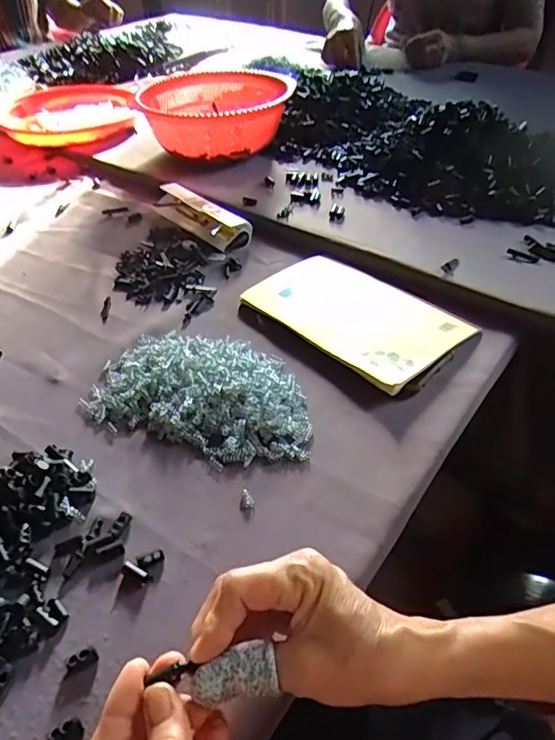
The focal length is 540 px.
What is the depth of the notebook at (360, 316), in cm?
55.0
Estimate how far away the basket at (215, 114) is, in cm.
83.9
